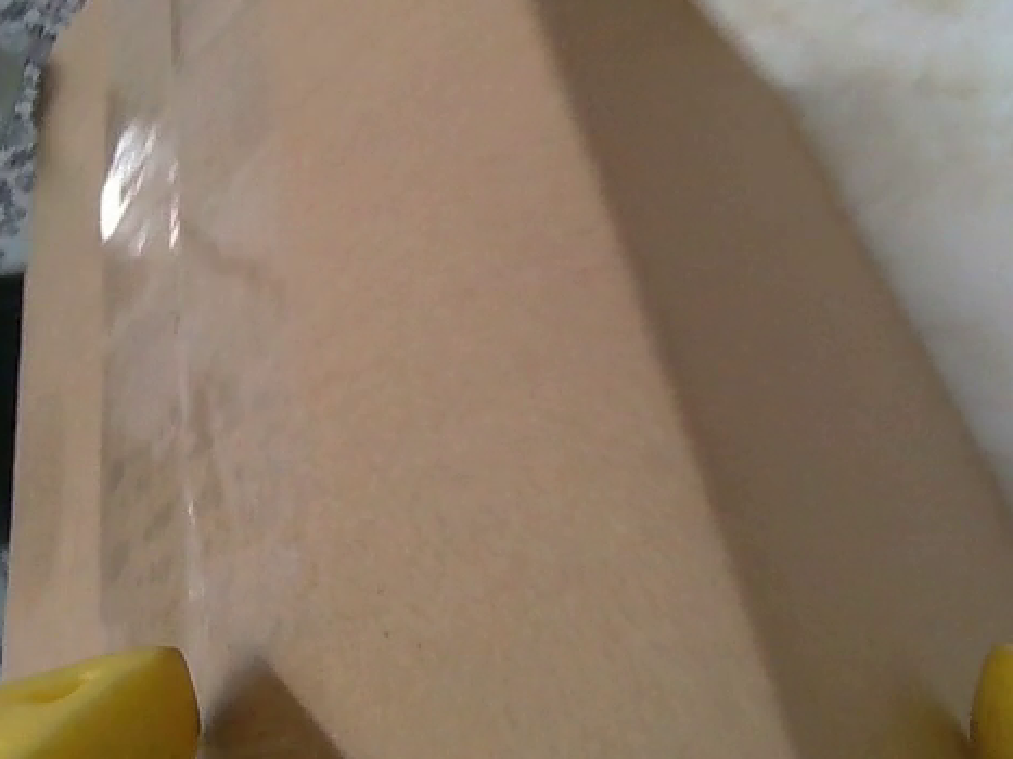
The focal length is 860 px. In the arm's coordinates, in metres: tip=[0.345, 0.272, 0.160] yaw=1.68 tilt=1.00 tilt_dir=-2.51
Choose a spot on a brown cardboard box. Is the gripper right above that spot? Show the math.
Brown cardboard box: pixel (484, 397)
Spot straight below the gripper: (585, 691)
Offset right in the image ≈ 0.001 m
Offset up in the image ≈ 0.028 m
Image right, in the arm's axes = (cos(yaw), sin(yaw)) = (cos(1.68), sin(1.68)) = (-0.109, 0.994)
Image up, in the arm's axes = (-sin(yaw), cos(yaw)) = (-0.994, -0.109)
Move = offset right × image right + offset up × image up = 0.001 × (-0.109, 0.994) + 0.028 × (-0.994, -0.109) = (-0.028, -0.002) m
Goal = tip + move = (0.345, 0.272) + (-0.028, -0.002) = (0.317, 0.270) m
Length of the move = √((-0.028)² + (-0.002)²) = 0.028 m
Lined up (within 0.02 m)? 0.028 ≥ 0.02, so no
